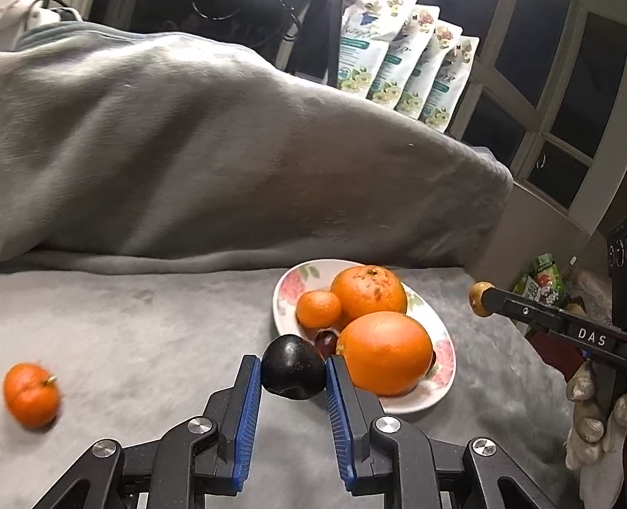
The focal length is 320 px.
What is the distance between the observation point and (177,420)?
0.17 metres

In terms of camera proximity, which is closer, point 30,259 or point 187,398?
point 187,398

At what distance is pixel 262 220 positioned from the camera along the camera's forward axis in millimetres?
317

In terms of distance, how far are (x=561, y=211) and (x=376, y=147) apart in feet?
6.24

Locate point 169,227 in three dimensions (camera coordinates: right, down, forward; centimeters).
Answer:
(-13.3, -2.7, 27.7)

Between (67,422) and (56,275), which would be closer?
(67,422)

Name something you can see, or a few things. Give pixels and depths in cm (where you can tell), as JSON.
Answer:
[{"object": "floral plate", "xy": [443, 353], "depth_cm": 28.1}, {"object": "dark plum", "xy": [292, 367], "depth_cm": 11.2}, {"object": "small tangerine", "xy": [318, 309], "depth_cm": 25.5}, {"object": "grey blanket", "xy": [118, 332], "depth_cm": 20.8}, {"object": "tripod", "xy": [316, 10], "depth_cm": 31.1}, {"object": "dark red fruit", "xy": [326, 343]}]

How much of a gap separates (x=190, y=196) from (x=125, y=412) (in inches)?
7.34

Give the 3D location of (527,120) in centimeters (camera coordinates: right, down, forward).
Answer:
(129.5, -83.7, 149.1)

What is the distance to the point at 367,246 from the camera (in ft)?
1.33

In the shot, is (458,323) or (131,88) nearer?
(131,88)

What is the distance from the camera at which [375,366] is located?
210 mm

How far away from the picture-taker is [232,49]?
0.24 meters

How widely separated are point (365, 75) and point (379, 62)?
0.107ft

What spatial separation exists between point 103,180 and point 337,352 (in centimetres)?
23.1

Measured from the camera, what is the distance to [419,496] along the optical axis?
51 mm

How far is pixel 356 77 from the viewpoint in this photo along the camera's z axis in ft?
1.48

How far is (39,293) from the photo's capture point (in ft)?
0.65
